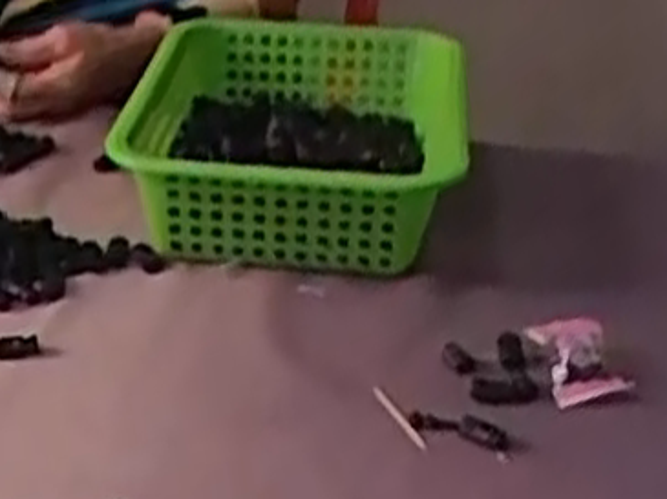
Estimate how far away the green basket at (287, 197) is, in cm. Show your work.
Edge pixels: (105, 147), (468, 147)
Physical span ~ 25.8 cm
Span in the image = 468 - 105 = 363 px
Focal length ~ 1300 px
Distance = focal length * physical span / span in the image = 1300 * 25.8 / 363 = 92.4 cm
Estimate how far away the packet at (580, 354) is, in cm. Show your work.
Edge pixels: (562, 319), (598, 401)
Physical span ~ 5.0 cm
Span in the image = sqrt((598 - 562)**2 + (401 - 319)**2) = 90 px
Distance = focal length * physical span / span in the image = 1300 * 5.0 / 90 = 72.2 cm
